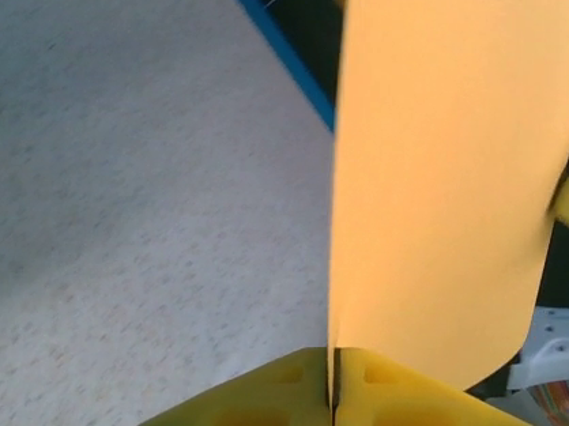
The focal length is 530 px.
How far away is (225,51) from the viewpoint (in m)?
0.608

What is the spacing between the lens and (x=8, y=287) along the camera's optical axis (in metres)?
0.330

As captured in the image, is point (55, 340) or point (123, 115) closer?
point (55, 340)

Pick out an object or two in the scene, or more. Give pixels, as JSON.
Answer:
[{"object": "sheet", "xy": [475, 102]}]

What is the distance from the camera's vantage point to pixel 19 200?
357 millimetres

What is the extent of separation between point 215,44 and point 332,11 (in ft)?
0.659

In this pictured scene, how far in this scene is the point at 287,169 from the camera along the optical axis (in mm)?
600

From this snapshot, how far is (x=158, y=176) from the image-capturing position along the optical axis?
0.455m

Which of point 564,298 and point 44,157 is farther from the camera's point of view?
point 564,298

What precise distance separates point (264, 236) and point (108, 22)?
0.245m

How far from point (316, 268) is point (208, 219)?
5.56 inches

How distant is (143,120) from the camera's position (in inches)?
18.42

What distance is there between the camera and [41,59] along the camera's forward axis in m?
0.416

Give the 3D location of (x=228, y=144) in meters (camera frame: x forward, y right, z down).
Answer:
(0.540, -0.056, -0.069)

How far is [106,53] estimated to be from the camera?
46.8 centimetres

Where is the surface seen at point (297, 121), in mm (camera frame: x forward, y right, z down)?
(659, 17, -114)

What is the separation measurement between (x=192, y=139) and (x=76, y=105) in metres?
0.112
